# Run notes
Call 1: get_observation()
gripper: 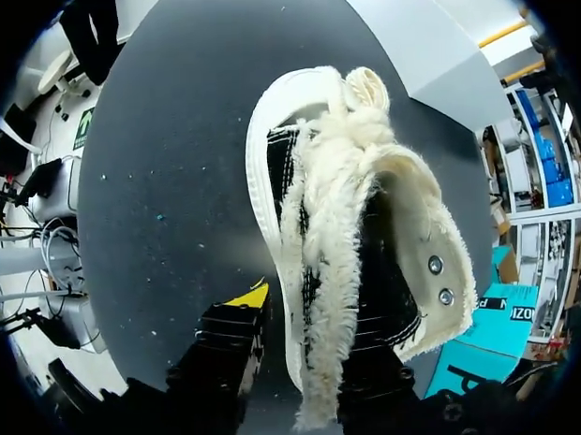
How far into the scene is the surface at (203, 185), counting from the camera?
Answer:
12.3 centimetres
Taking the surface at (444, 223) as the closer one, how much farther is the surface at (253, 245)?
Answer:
6.8 centimetres
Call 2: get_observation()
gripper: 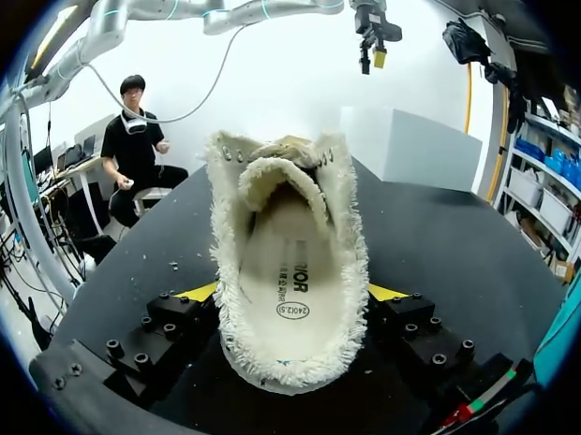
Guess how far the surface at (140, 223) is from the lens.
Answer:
19.7 centimetres
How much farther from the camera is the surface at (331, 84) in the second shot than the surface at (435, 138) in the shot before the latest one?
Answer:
103.4 centimetres
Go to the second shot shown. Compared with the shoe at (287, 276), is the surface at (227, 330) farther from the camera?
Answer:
No
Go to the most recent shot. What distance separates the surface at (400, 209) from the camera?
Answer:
24.7 centimetres
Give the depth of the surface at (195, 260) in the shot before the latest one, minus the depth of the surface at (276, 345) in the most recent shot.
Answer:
4.6 centimetres
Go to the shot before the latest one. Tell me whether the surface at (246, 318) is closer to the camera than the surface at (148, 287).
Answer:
Yes
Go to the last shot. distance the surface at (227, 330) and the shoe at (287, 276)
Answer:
5.2 centimetres
